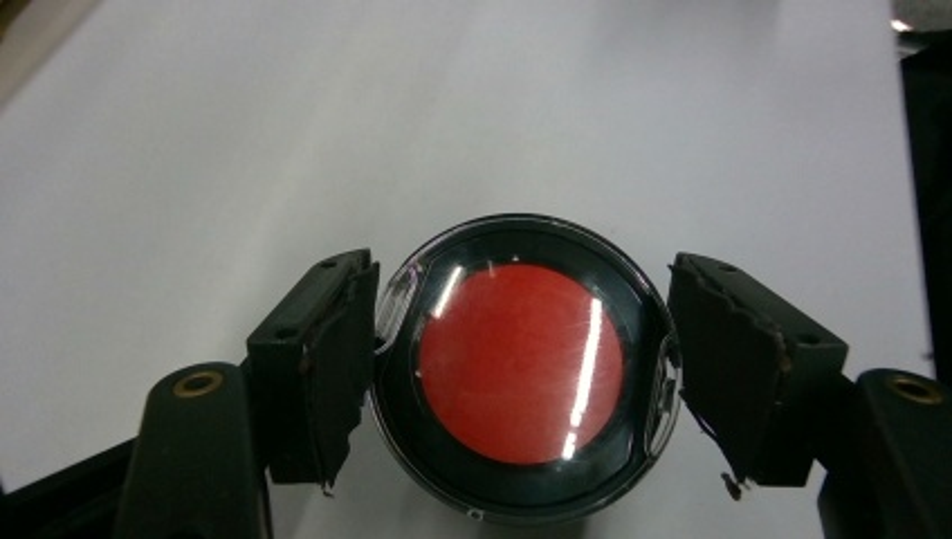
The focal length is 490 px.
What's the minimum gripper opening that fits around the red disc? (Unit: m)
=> 0.033 m
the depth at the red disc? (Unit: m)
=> 0.081 m
